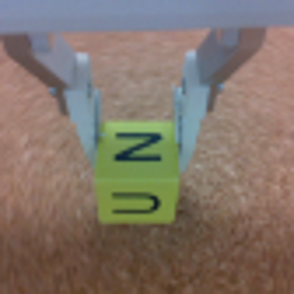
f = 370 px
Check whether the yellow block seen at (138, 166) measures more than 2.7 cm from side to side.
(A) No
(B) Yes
B
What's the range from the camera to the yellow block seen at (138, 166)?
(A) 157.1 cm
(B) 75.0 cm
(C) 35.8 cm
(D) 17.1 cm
D
